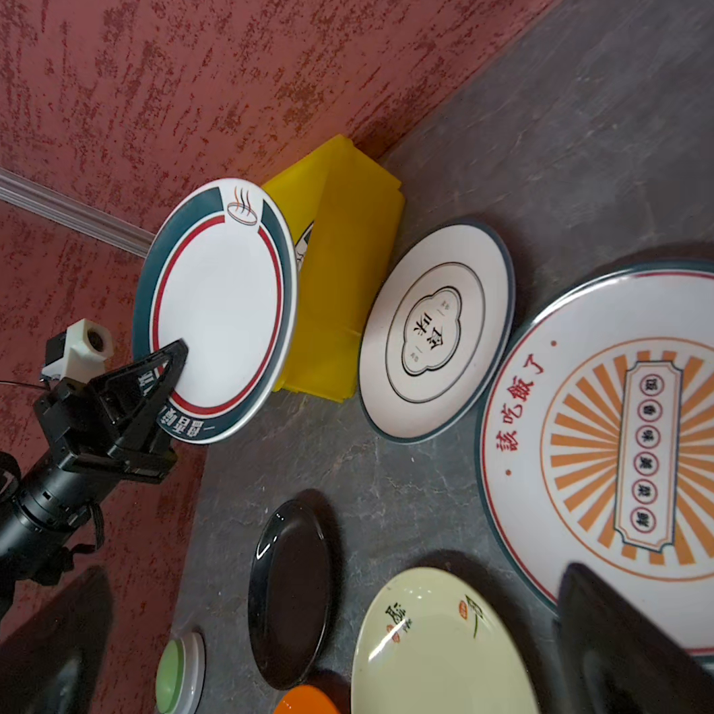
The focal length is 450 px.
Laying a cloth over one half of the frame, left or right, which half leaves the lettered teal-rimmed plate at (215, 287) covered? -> left
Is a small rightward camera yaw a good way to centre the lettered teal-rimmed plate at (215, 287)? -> no
